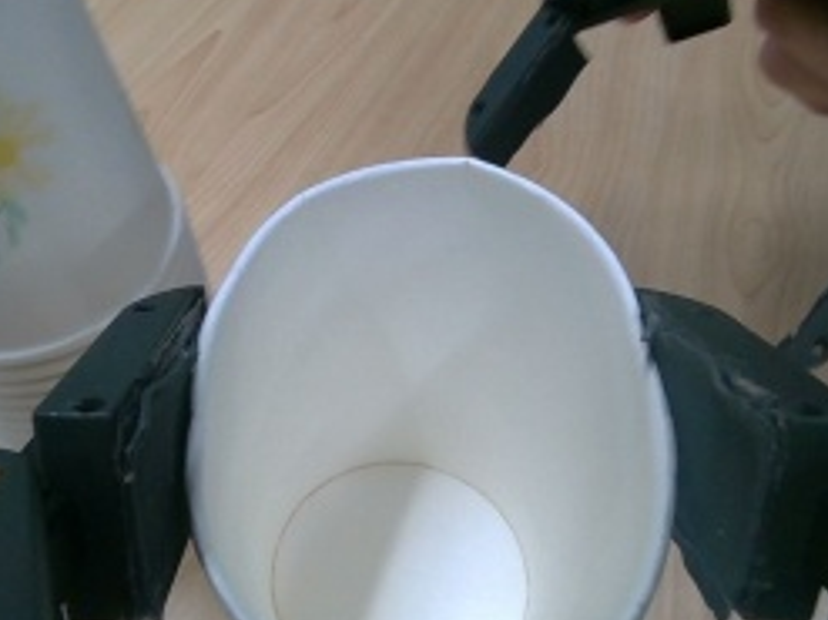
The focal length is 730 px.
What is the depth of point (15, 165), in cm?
12.1
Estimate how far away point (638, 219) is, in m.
0.307
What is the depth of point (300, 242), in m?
0.104
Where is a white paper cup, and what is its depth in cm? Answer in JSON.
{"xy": [434, 440], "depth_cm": 14.2}
